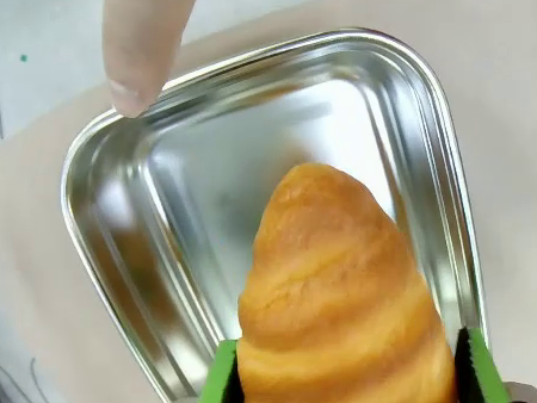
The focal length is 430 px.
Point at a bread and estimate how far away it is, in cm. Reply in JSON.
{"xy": [346, 363], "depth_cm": 10.5}
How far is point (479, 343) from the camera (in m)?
0.125
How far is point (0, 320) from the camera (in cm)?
118.2
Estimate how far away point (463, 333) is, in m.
0.131
